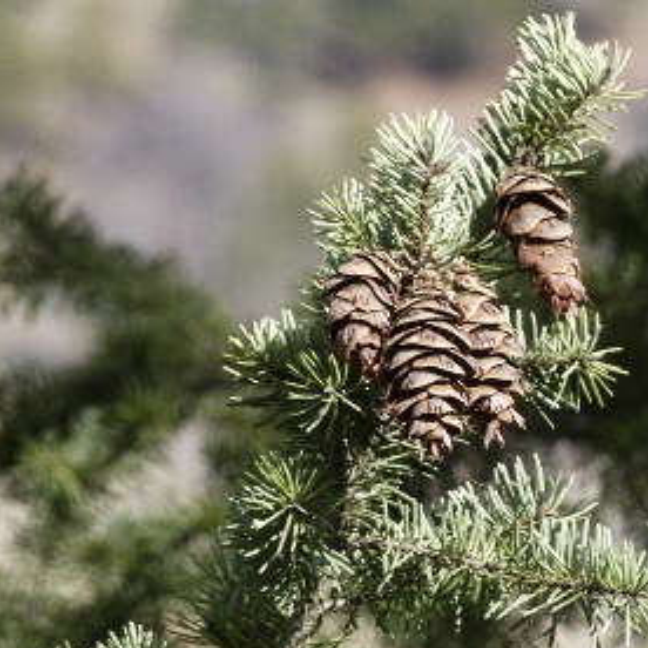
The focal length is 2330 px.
Prompt: Could you tell me the width of the cluster of pine cones at x=454, y=320? Use inches. Number only.
Response: 3.1

Prompt: From the image, estimate how long the hanging pine cone at x=489, y=355 really is. Use inches. Number only.
Response: 2.0

Prompt: what is distance between the cluster of pine cones at x=454, y=320 and the hanging pine cone at x=489, y=355
Use inches. Number only.
Response: 0.7

